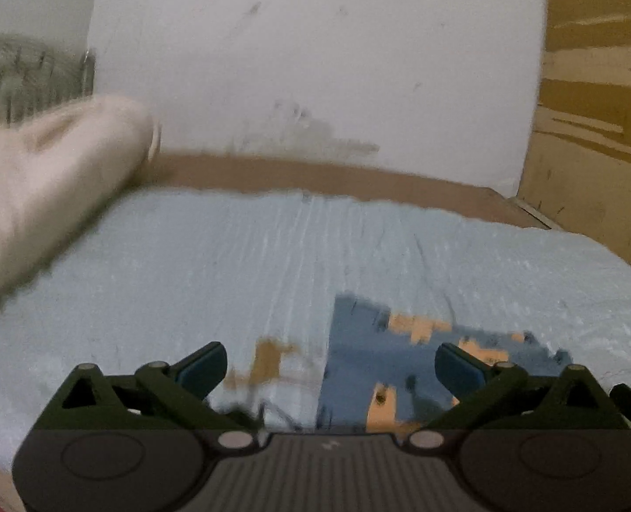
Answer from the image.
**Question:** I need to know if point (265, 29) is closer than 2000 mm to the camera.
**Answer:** Yes.

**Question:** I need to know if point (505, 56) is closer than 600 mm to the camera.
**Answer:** No.

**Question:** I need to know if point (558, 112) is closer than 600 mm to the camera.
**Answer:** No.

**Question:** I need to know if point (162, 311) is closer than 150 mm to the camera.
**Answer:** No.

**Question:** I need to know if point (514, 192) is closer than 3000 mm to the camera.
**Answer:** Yes.

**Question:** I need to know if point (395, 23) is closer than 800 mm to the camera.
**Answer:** No.

